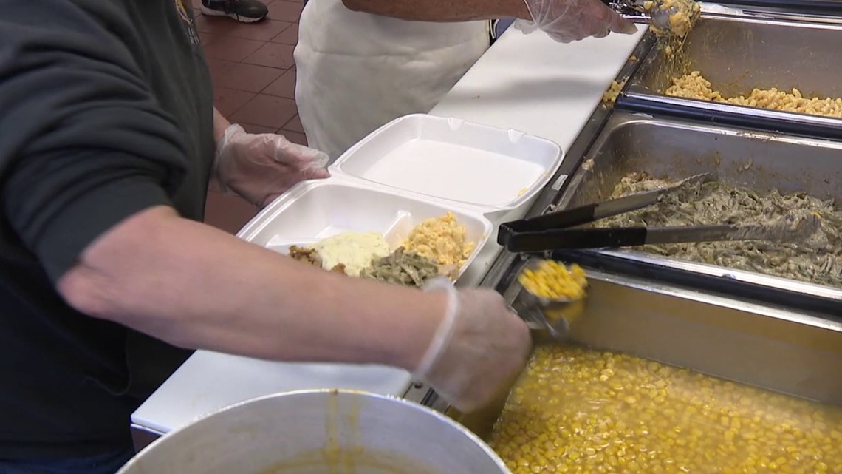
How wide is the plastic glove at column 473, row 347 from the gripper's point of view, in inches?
3.8 inches.
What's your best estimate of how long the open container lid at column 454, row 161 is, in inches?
9.3 inches.
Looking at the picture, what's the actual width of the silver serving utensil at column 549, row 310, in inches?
2.4 inches.
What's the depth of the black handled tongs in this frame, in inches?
44.0 inches.
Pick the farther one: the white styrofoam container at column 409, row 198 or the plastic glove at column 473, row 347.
The white styrofoam container.
